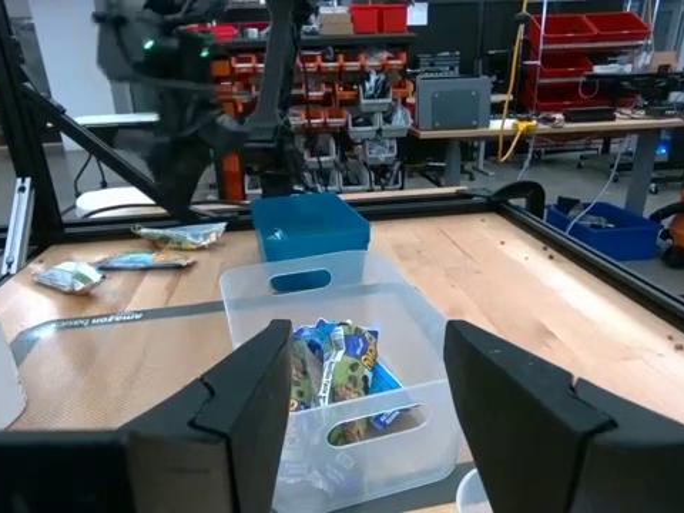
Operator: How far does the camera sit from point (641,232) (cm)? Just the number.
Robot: 238.3
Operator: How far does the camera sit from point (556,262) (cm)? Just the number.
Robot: 57.9
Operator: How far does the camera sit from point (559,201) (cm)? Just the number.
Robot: 292.7
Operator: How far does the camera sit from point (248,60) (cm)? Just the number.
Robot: 214.7
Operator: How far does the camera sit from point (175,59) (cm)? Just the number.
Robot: 49.9
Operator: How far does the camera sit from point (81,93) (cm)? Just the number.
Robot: 401.8
